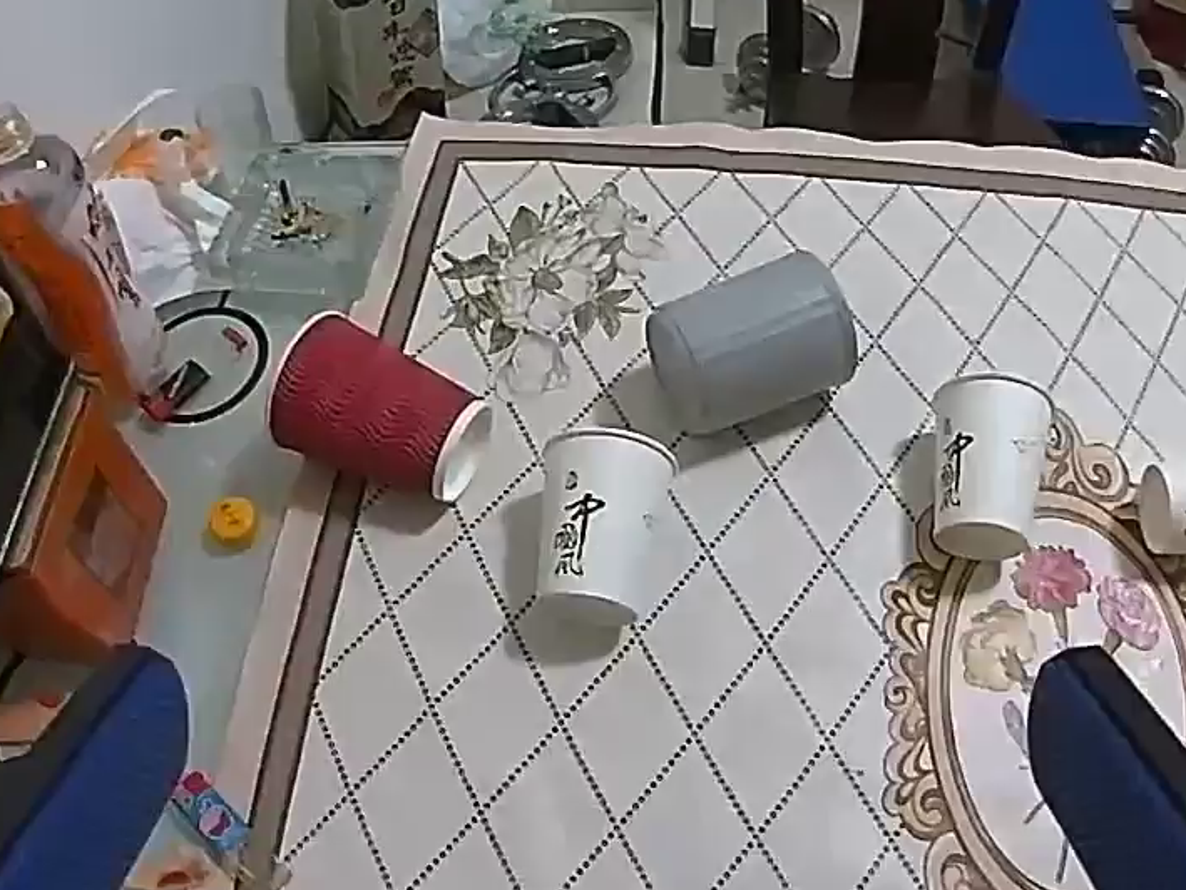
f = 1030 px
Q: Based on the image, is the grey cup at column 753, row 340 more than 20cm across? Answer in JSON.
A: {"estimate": false}
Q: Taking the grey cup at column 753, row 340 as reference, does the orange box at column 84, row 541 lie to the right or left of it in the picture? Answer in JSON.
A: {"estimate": "left"}
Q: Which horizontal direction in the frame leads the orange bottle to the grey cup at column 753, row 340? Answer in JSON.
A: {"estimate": "right"}
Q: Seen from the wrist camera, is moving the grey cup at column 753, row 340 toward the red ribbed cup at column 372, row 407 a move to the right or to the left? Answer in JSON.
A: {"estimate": "left"}
